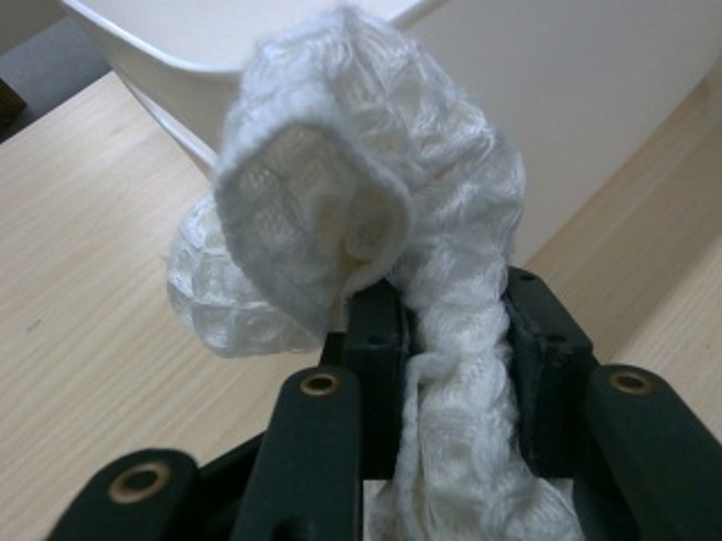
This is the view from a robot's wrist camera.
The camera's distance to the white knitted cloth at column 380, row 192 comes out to 79 mm.
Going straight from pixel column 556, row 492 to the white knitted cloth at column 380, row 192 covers 57 mm.
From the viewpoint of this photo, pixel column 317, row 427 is 63 mm away.
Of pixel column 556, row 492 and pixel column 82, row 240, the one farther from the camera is pixel column 82, row 240.
